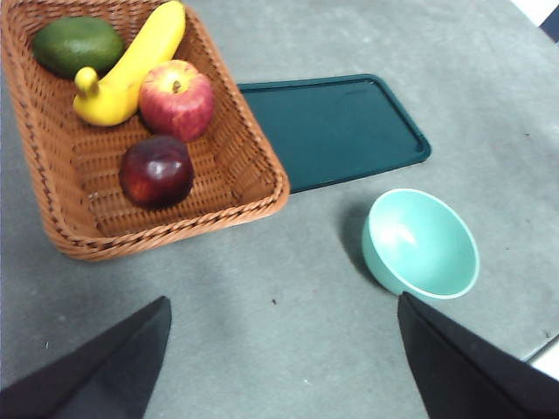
how much do i slide the jaws over and up or down so they're lined up on the green round fruit
Use metres.
That's 0.200 meters left and 0.086 meters up.
Project the fingertip-to-red apple vector onto the approach axis: how long is it (metres)?
I'd say 0.267 meters.
Compute the distance along the gripper's forward axis from the finger tips to the yellow banana. Use metres.
That'd be 0.304 meters.
How much should the hand move in the plane normal to the approach direction to point right at the yellow banana (metres)?
Slide 0.149 meters left and 0.067 meters up.
From the wrist camera view, how far is the brown woven basket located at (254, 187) from the fingertips (metres)?
Looks like 0.263 meters.
If the gripper were to line up with the red apple, would it shift left or right?
I'm going with left.
How far in front of the end effector tip, along its axis, is the green round fruit (metres)?
Close to 0.306 meters.
